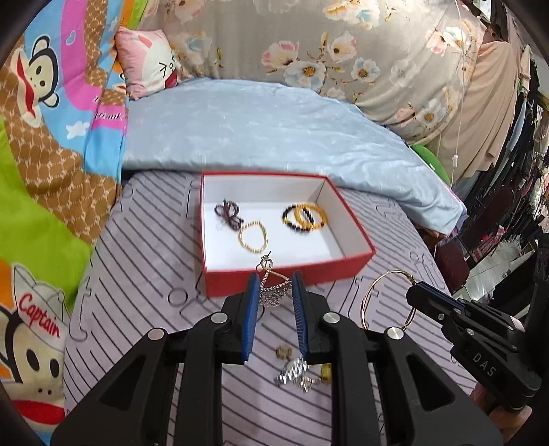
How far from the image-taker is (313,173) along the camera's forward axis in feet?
1.483

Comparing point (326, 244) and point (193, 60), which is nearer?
point (326, 244)

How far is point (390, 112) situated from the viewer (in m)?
1.008

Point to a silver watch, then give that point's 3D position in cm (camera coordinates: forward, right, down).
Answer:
(292,371), at (20.1, 2.0, 17.2)

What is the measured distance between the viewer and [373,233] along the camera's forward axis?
1.312ft

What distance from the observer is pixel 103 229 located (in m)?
0.266

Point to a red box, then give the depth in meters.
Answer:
[350, 265], 0.271 meters

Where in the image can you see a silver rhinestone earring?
[273,291]

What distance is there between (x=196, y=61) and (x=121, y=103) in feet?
1.989

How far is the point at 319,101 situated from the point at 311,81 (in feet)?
0.510

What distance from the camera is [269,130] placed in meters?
0.559

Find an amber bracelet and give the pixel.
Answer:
[304, 218]

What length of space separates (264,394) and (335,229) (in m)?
0.287

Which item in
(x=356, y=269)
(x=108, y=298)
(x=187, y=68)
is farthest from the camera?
(x=187, y=68)

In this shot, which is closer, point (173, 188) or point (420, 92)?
point (173, 188)

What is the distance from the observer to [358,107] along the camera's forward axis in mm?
1058

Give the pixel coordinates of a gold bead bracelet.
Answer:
(253,236)

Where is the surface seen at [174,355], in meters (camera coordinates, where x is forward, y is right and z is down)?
(0.063, -0.039, 0.051)

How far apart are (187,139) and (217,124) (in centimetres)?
12.4

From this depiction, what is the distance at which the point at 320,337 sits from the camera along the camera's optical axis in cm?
7.0

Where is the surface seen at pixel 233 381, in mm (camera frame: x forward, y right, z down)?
(182, -45, 175)

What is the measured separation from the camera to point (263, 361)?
20.6cm

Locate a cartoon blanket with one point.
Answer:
[41,172]
